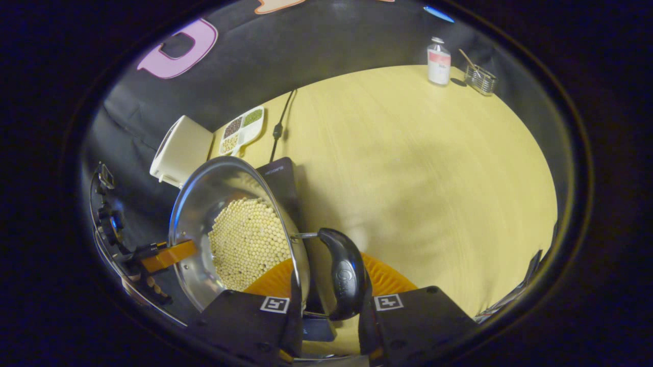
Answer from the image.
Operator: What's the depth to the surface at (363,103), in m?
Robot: 0.323
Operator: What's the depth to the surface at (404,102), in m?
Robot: 0.296
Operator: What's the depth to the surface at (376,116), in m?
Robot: 0.299
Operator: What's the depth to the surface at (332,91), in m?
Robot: 0.371
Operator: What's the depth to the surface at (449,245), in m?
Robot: 0.178
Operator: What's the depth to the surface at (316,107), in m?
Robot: 0.358
